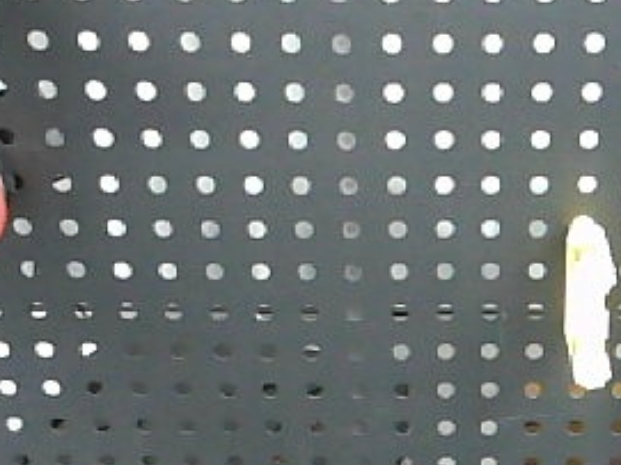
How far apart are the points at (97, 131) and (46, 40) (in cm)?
3.2
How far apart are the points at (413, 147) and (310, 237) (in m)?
0.048
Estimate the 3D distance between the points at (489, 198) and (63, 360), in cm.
16.5
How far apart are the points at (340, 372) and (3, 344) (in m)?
0.121
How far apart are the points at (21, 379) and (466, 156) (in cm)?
18.3
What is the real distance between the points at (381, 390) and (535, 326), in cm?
6.1
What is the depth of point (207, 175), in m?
0.371
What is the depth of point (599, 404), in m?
0.411
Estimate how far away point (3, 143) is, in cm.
37.1
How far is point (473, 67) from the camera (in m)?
0.357
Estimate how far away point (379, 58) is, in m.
0.356
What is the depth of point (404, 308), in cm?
39.4
